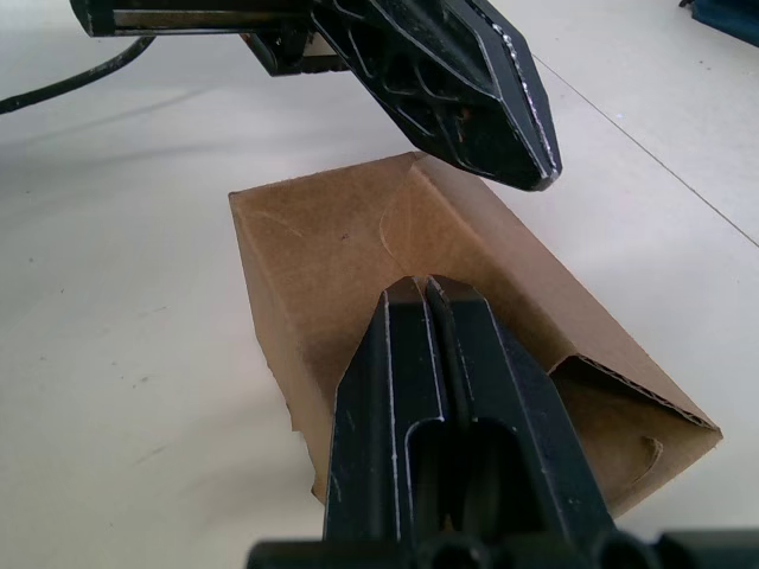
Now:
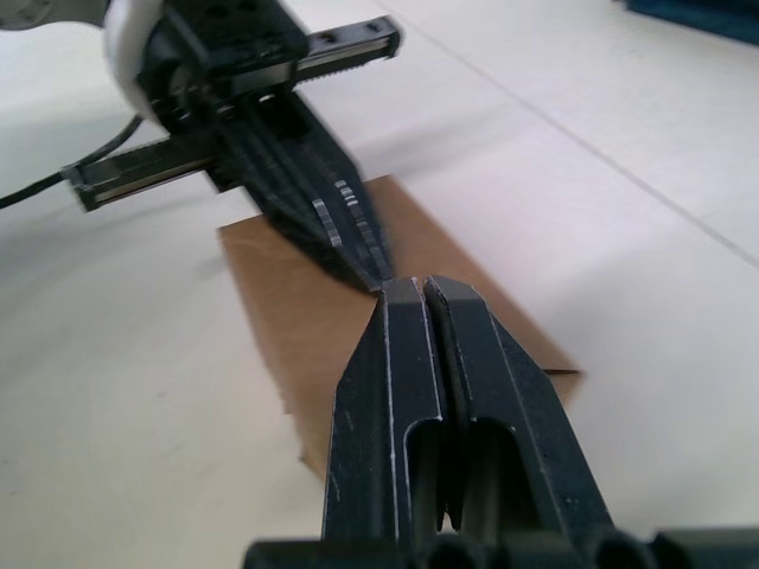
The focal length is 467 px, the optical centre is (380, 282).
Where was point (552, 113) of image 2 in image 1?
[613, 114]
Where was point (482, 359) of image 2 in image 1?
on the gripper
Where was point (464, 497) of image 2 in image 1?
on the gripper
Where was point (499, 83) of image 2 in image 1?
[558, 74]
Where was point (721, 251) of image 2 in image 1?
out of view
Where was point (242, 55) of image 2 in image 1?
out of view
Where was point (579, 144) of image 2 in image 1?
[641, 152]
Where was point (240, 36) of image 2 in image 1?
out of view
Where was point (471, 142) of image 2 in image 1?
hidden
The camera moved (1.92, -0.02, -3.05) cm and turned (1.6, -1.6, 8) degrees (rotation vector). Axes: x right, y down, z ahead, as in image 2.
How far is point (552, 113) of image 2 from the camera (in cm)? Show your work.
Match in image 1: (613, 114)
Lens distortion: small
Without the rotation = (613, 114) rotated by (-1.6, 1.6, -8) degrees = (602, 95)
Shift in x = 602 - 552 = 50 px
Pixels from centre = 602 - 380 = 222 px
Depth = (focal length · move right - pixels from centre · move ahead) / shift = (467 · 1.92 - 222 · (-3.05)) / 50 = (896.64 - (-677.1)) / 50 = 1573.74 / 50 = 31.5 cm
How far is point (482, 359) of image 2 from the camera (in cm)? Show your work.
Match in image 1: it moves with the camera, so can't triangulate
Depth by eye ≈ 6.7 cm
